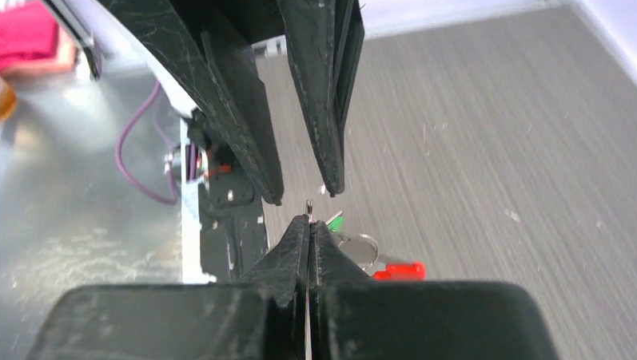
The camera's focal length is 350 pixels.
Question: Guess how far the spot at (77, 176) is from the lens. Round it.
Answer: 59 centimeters

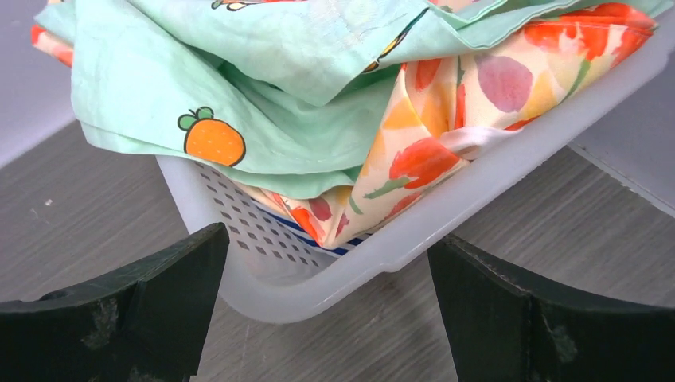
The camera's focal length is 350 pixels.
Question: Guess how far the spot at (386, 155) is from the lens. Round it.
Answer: 14 centimeters

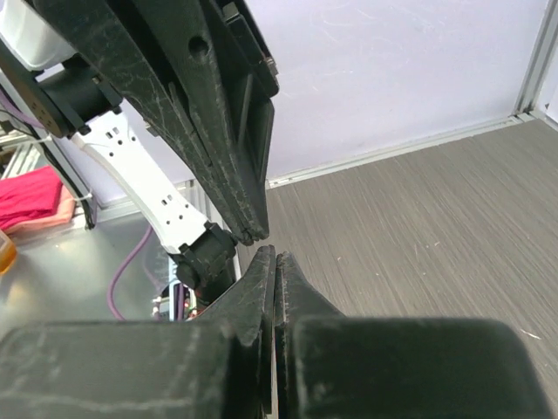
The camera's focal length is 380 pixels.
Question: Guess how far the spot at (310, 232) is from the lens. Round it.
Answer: 69 centimeters

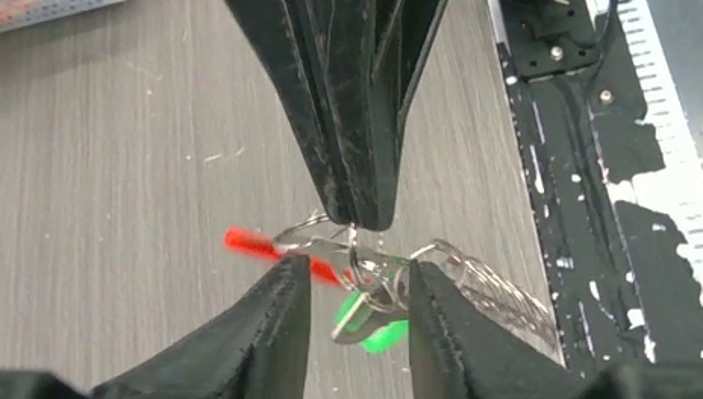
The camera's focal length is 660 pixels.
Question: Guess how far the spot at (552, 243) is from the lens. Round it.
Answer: 50 centimeters

